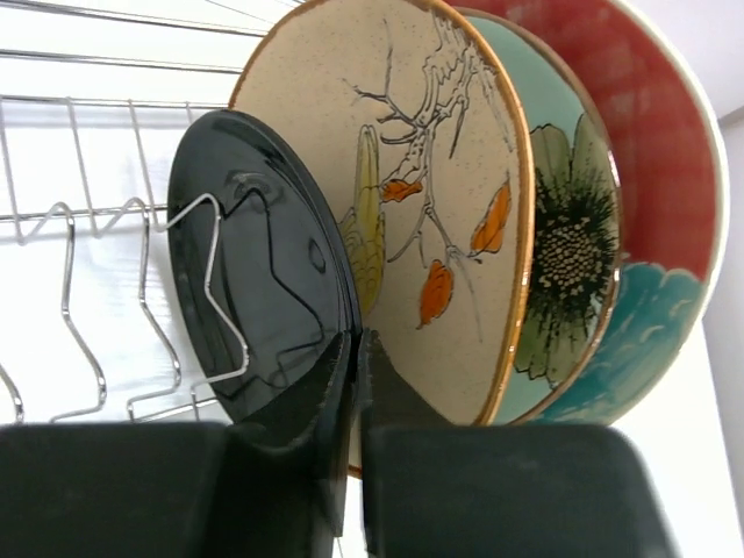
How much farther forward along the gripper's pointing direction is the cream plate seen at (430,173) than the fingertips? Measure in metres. 0.058 metres.
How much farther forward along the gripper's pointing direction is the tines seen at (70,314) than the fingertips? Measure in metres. 0.060 metres.
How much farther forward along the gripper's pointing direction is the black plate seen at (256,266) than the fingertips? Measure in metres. 0.046 metres.
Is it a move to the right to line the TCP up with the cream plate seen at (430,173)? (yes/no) Yes.
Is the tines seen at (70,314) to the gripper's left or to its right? Left.
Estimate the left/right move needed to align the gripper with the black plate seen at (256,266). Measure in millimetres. Left by 43 millimetres.
